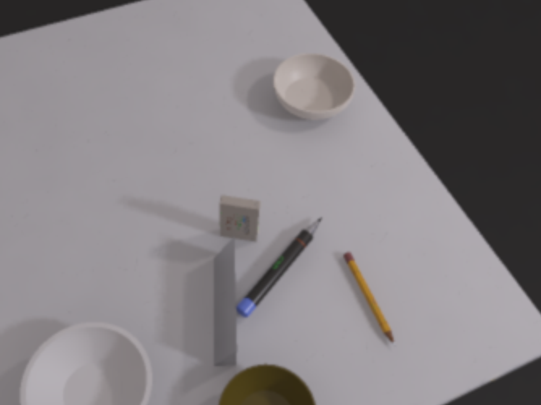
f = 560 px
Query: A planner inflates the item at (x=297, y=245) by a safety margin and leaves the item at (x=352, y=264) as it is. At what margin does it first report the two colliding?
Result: 36 mm
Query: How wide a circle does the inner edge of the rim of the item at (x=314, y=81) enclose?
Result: 95 mm
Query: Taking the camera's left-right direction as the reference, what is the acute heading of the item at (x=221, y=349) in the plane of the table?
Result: 87 degrees
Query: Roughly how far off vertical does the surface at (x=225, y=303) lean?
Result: 25 degrees
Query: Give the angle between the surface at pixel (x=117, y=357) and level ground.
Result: 42 degrees
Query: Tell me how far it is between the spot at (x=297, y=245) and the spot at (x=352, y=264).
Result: 60 mm
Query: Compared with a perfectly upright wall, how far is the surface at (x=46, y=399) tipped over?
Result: 46 degrees
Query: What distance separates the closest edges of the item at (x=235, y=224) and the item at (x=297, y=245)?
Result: 31 mm
